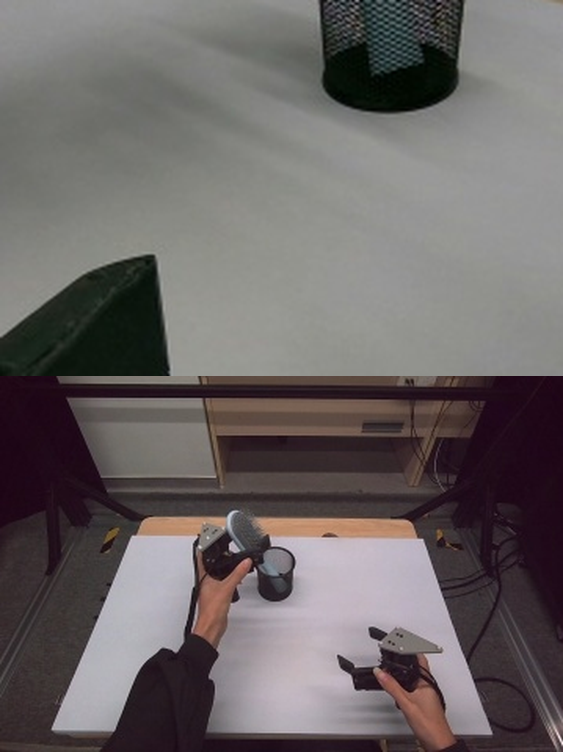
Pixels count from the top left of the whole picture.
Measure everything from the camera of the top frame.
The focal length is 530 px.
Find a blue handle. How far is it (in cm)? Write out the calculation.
Pixel: (384, 15)
Edges: (366, 14), (409, 6)
Size in the image = √((409 - 366)² + (14 - 6)²) = 44 px
True size ≈ 2.1 cm
Depth = focal length · true size / size in the image = 530 · 2.1 / 44 = 25.3 cm
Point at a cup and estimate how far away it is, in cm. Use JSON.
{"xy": [328, 10], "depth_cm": 27.8}
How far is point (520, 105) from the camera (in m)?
0.297
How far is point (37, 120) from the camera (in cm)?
30.8
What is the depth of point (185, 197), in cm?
25.0
